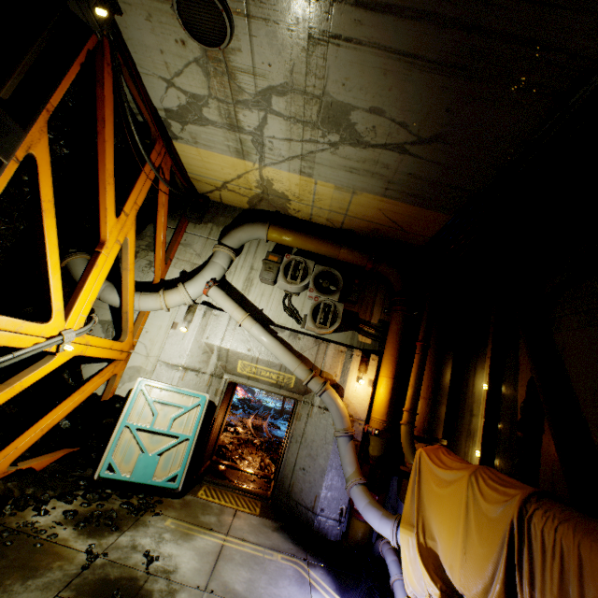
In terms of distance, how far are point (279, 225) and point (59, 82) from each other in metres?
4.91

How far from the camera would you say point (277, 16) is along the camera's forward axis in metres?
3.83

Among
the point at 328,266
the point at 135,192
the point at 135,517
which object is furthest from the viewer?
the point at 328,266

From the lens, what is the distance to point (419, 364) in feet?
21.5

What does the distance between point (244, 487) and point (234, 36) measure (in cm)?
892

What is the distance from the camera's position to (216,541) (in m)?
5.10

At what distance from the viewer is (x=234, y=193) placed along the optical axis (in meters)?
8.09

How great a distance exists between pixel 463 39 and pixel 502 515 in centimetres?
571

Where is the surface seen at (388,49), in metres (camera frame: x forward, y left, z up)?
(3.84, -1.15, 3.20)

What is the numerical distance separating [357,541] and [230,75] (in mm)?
8975

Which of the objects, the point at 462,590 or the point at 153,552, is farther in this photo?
the point at 153,552

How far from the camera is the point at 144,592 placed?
3648 millimetres

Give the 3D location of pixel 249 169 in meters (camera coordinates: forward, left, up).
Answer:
(6.94, 1.16, 3.00)

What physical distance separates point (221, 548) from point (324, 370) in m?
3.88

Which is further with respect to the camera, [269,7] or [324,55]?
[324,55]

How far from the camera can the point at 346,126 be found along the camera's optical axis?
510 centimetres

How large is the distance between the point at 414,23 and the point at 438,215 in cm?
381

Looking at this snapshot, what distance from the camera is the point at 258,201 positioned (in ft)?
26.7

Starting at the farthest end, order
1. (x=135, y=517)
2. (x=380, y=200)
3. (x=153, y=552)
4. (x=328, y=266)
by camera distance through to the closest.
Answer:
1. (x=328, y=266)
2. (x=380, y=200)
3. (x=135, y=517)
4. (x=153, y=552)

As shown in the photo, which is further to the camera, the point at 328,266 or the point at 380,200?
the point at 328,266

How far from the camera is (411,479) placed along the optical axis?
5422 millimetres

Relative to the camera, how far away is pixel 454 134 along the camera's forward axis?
184 inches

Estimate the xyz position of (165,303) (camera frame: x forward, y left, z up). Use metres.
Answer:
(7.23, 3.22, -0.10)
